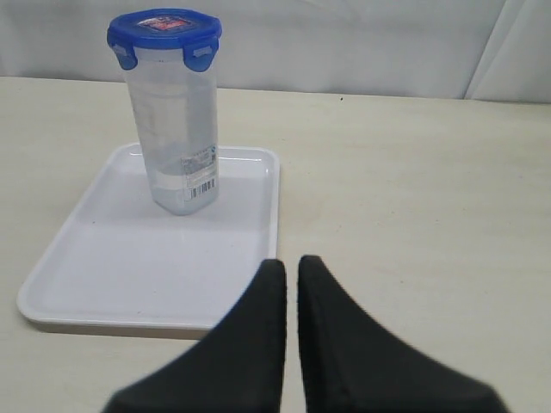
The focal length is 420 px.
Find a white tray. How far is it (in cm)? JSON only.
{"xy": [95, 274], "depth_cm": 36.5}
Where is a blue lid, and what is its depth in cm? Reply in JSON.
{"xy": [163, 31], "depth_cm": 32.3}
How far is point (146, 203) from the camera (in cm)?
44.8
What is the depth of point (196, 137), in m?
0.383
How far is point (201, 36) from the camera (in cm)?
32.5
